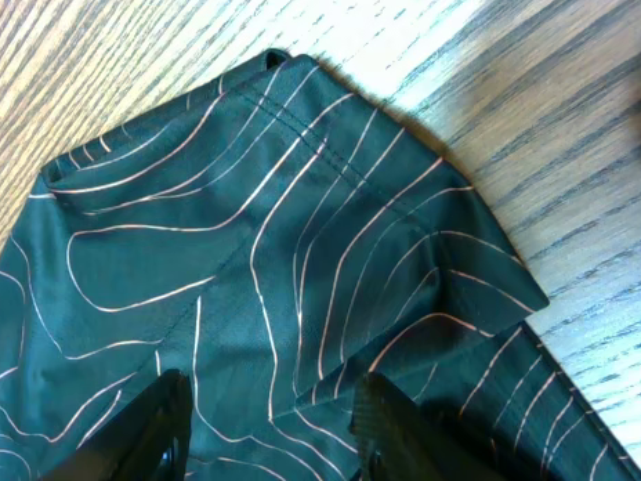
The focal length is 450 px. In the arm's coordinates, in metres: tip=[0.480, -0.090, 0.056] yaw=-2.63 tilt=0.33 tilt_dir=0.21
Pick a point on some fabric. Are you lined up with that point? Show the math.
Fabric: at (254, 246)
Going straight down, the gripper lands at: (326, 283)
Gap right in the picture: about -0.025 m
Gap up in the picture: about 0.008 m
Picture right, in the arm's axes = (cos(yaw), sin(yaw)) = (cos(-2.63), sin(-2.63)) = (-0.872, -0.490)
Picture up, in the arm's axes = (-sin(yaw), cos(yaw)) = (0.490, -0.872)
Move = gap right * picture right + gap up * picture up = -0.025 * (-0.872, -0.490) + 0.008 * (0.490, -0.872) = (0.026, 0.005) m
Target = tip + move = (0.480, -0.090) + (0.026, 0.005) = (0.506, -0.085) m
Distance to move = sqrt(0.026^2 + 0.005^2) = 0.026 m
Lined up (within 0.02 m)? 0.026 >= 0.02, so no
